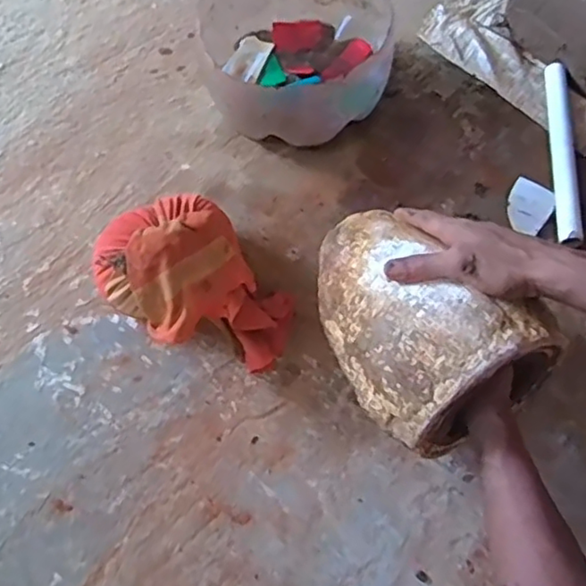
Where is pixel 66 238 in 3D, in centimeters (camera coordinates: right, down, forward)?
(-27.9, -6.6, 74.4)

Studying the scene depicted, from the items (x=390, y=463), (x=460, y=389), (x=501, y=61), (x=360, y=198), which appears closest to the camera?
(x=460, y=389)

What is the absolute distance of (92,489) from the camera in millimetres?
622

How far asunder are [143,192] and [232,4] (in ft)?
0.936

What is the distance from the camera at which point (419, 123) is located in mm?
796

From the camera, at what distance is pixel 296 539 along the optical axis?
59.5cm

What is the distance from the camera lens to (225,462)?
630mm

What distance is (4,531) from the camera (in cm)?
60.6

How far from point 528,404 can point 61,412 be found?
1.627 ft

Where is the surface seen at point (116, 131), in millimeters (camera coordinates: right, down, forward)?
(-236, -215, 808)

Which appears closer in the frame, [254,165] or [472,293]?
[472,293]

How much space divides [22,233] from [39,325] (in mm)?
132

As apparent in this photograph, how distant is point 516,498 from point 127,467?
38.0cm

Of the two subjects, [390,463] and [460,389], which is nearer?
[460,389]

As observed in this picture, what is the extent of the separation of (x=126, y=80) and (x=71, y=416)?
474 millimetres

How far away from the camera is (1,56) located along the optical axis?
0.873 meters

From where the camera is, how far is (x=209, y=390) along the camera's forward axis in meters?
0.661

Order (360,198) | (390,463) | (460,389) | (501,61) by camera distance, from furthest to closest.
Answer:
(501,61)
(360,198)
(390,463)
(460,389)

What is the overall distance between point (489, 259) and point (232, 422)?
31.5 centimetres

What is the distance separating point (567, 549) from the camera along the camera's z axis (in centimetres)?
45.6

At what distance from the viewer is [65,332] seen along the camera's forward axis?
0.689 meters

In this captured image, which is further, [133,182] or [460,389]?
[133,182]

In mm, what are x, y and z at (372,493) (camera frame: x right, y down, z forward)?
(79, 200, 610)
